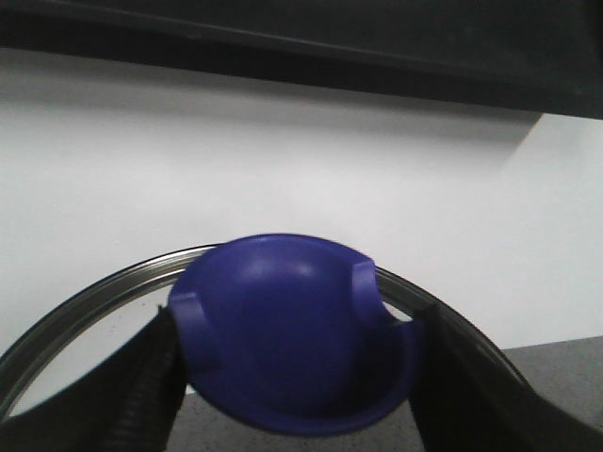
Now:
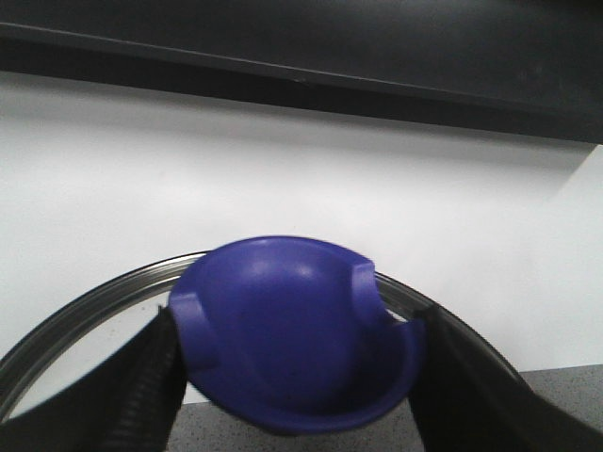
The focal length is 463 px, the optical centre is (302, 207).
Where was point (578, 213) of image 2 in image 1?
[526, 188]
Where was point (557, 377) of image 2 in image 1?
[512, 356]
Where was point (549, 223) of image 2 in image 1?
[497, 199]
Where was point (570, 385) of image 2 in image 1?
[526, 364]
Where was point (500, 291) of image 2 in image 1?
[450, 271]
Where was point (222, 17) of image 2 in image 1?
out of view
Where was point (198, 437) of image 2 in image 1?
hidden
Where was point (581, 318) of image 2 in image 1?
[535, 296]
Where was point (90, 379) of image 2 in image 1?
on the gripper
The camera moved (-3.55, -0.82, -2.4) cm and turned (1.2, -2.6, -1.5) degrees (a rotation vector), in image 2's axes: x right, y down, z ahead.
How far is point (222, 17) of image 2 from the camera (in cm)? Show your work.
Same point in image 1: out of view, so can't triangulate
Depth by eye ≈ 22.3 cm
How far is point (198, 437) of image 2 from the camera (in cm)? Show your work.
Same point in image 1: hidden, so can't triangulate
Depth by eye ≈ 39.8 cm
